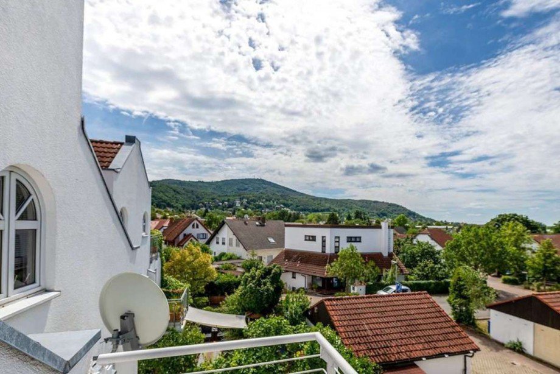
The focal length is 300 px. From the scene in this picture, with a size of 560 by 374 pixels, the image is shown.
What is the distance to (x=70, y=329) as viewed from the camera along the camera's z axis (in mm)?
3795

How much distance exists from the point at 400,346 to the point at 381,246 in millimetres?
21980

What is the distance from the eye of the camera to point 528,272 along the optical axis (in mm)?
29094

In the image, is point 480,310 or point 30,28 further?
point 480,310

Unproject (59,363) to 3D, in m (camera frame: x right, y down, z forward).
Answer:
(-1.03, 0.83, 1.43)

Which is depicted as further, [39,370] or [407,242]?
[407,242]

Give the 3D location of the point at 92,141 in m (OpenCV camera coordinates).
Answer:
(-4.96, -1.21, 8.04)

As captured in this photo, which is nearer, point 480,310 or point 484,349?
point 484,349

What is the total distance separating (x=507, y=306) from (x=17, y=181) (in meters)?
21.6

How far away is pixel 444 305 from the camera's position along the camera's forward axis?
77.7ft

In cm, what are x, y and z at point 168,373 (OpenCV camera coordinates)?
(-262, 437, 714)

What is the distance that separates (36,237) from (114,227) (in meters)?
2.35

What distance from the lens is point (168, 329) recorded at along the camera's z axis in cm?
877

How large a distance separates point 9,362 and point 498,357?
19.9 metres

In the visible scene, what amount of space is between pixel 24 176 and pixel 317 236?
91.4ft

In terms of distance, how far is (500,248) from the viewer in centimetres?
2800

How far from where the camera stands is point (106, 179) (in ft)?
21.7

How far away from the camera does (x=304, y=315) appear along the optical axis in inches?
507

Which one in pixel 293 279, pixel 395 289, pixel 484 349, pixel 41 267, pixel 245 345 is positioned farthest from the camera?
pixel 293 279

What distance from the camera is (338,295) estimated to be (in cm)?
2256

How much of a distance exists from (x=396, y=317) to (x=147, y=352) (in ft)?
35.6

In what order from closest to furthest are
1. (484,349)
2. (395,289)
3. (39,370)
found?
1. (39,370)
2. (484,349)
3. (395,289)

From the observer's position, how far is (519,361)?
48.2 ft
